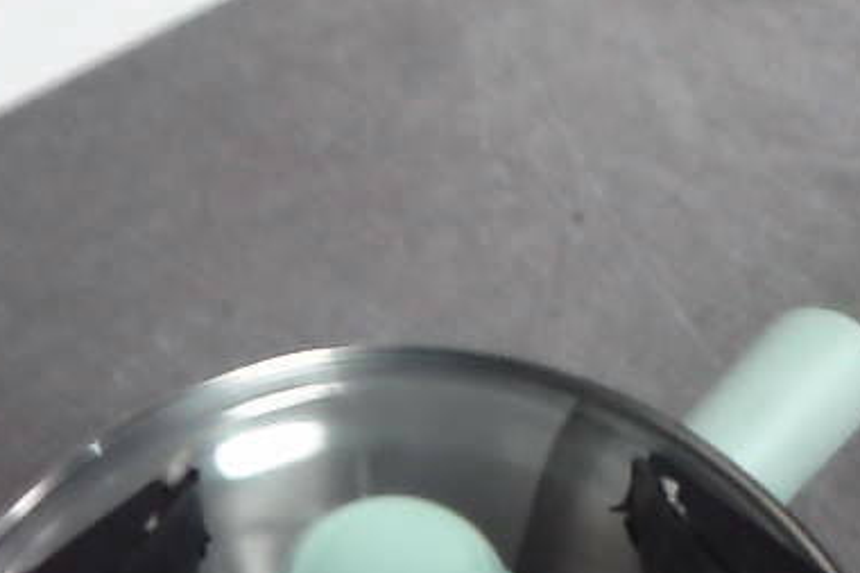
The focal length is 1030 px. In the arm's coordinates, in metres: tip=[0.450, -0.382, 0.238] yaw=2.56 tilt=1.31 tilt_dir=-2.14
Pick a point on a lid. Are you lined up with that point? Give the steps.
Lid: pixel (521, 447)
Where the gripper would land if lowered vertically: (434, 571)
Gap right in the picture ≈ 0.017 m
Gap up in the picture ≈ 0.066 m
Picture right, in the arm's axes = (cos(yaw), sin(yaw)) = (cos(2.56), sin(2.56)) = (-0.836, 0.549)
Picture up, in the arm's axes = (-sin(yaw), cos(yaw)) = (-0.549, -0.836)
Move = gap right · picture right + gap up · picture up = 0.017 · (-0.836, 0.549) + 0.066 · (-0.549, -0.836) = (-0.050, -0.046) m
Target = tip + move = (0.450, -0.382) + (-0.050, -0.046) = (0.400, -0.428) m
Length of the move = √((-0.050)² + (-0.046)²) = 0.068 m
Lined up (within 0.02 m)? 0.068 ≥ 0.02, so no
